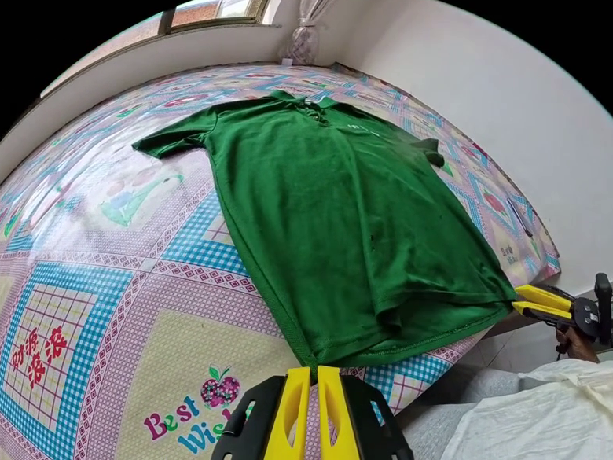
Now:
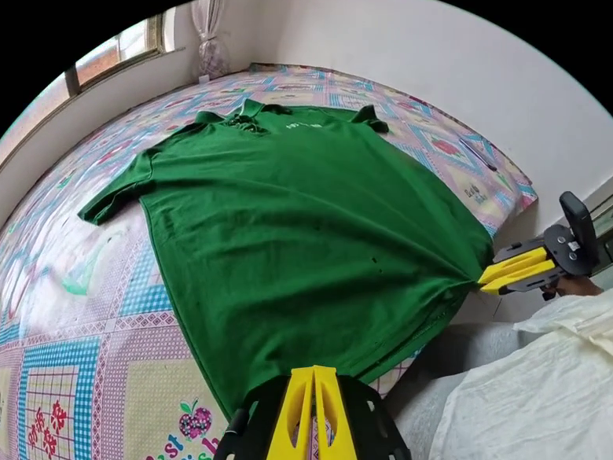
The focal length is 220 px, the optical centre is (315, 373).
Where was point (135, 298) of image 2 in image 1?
[185, 246]
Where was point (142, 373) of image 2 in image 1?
[174, 324]
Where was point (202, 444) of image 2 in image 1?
[221, 415]
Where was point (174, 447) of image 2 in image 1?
[189, 410]
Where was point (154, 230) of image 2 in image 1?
[222, 187]
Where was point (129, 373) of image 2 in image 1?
[157, 320]
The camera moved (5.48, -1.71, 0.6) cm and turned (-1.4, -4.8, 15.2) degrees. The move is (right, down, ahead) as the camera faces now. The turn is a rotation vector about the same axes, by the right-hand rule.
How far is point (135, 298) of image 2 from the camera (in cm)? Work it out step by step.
In image 1: (185, 246)
Lens distortion: too large to triangulate
Depth by eye ≈ 21.0 cm
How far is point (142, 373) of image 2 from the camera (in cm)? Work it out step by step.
In image 1: (174, 324)
Lens distortion: too large to triangulate
Depth by eye ≈ 20.1 cm
